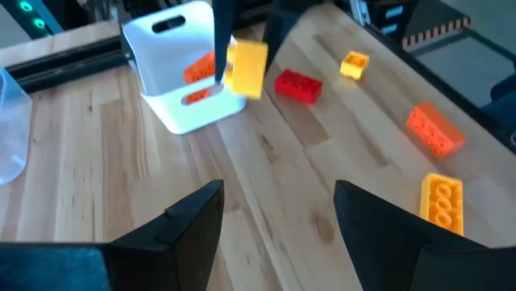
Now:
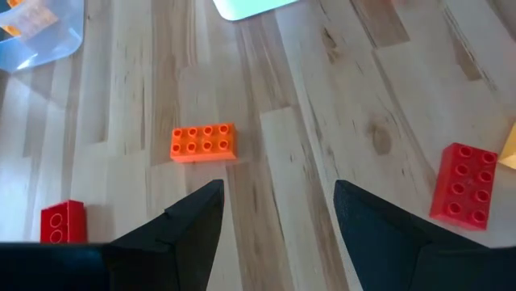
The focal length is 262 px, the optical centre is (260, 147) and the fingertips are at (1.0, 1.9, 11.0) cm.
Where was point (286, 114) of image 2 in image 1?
[238, 215]
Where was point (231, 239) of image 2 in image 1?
out of view
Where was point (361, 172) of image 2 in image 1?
[314, 264]
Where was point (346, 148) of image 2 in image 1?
[296, 242]
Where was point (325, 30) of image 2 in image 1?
[262, 136]
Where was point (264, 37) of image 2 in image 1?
[209, 146]
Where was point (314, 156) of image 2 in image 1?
[269, 255]
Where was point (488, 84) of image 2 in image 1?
[395, 168]
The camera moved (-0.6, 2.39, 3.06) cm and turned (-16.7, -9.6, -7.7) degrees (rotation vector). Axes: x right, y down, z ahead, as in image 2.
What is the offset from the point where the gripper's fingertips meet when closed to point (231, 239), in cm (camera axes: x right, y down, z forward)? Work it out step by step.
In image 1: out of view, so can't triangulate
Estimated depth ≈ 24.1 cm
Right of the camera = (x - centre x) * depth / focal length = (231 - 260) * 24.1 / 262 = -2.7 cm
Down from the camera = (y - centre y) * depth / focal length = (239 - 147) * 24.1 / 262 = 8.5 cm
Offset = (right, down, depth) - fingertips = (-2.7, 8.5, 24.1) - (1.0, 1.9, 11.0) = (-3.7, 6.6, 13.1) cm
If I closed now, would that point be between the fingertips? no
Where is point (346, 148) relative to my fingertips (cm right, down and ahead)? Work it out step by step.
In image 1: (296, 242)
Lens distortion: small
Corrected for the turn = (296, 242) rotated by (16.7, 9.6, 7.7) degrees = (331, 170)
Parallax in y = 170 - 148 = 22 px
Pixels from centre = 170 - 147 = 23 px
Depth = (focal length * move down - pixels from centre * move ahead) / parallax = (262 * 2.39 - 23 * 3.06) / 22 = (626.18 - 70.38) / 22 = 555.8 / 22 = 25.3 cm
Right of the camera = (x - centre x) * depth / focal length = (346 - 260) * 25.3 / 262 = 8.3 cm
Down from the camera = (y - centre y) * depth / focal length = (148 - 147) * 25.3 / 262 = 0.1 cm
Offset = (right, down, depth) - fingertips = (8.3, 0.1, 25.3) - (1.0, 1.9, 11.0) = (7.3, -1.8, 14.3) cm
If I closed now, would that point be between the fingertips? no
